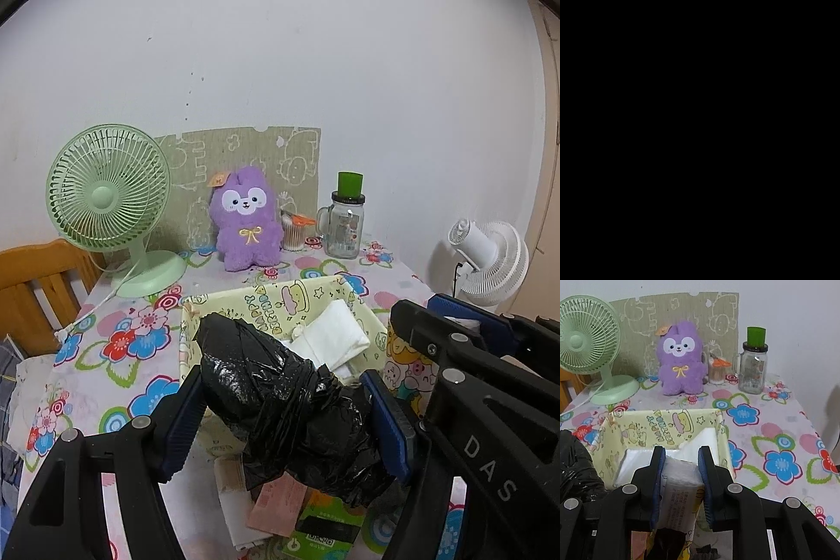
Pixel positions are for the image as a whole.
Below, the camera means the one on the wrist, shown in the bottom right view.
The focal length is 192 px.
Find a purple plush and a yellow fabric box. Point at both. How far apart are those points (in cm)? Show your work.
Purple plush: at (681, 360), depth ≈ 52.4 cm
Yellow fabric box: at (665, 436), depth ≈ 34.1 cm
Difference in the image plane ≈ 18.1 cm
Depth difference = 52.4 - 34.1 = 18.3 cm
Total distance = √(difference in the image plane² + depth difference²) = √(18.1² + 18.3²) = 25.7 cm
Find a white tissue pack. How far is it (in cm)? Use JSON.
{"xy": [681, 494], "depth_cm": 9.0}
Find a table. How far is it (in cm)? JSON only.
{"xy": [785, 443], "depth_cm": 36.0}
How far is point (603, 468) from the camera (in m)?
0.264
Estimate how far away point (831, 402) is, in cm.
66.6
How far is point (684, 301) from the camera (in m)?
0.538
